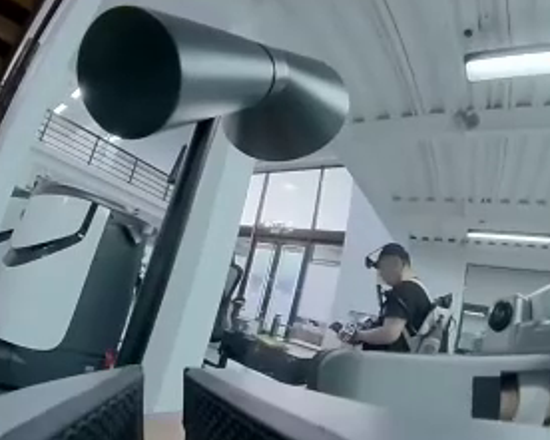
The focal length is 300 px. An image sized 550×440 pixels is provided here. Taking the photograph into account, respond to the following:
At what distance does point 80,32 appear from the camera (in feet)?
3.26

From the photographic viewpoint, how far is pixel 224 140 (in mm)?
1417

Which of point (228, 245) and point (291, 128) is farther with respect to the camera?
point (228, 245)

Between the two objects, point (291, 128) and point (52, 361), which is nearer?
point (291, 128)

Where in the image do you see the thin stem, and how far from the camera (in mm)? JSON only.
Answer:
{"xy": [172, 247], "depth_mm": 134}

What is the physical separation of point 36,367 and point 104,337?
0.37 m

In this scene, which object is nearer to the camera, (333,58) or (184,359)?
(184,359)

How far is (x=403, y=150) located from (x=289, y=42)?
75.73 inches

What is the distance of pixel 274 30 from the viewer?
6.144ft

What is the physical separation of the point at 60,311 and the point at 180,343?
1.895 feet

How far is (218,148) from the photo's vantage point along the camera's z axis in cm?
142.4

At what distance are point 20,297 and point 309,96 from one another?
1.41 meters

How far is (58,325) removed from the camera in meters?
1.07

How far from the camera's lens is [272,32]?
6.060ft

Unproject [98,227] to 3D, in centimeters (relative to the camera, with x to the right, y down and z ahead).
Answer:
(-83.1, 3.7, 126.6)

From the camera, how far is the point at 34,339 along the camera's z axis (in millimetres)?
981

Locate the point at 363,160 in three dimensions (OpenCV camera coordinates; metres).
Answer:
(1.001, -0.656, 3.502)

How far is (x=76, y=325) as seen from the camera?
1.14 m
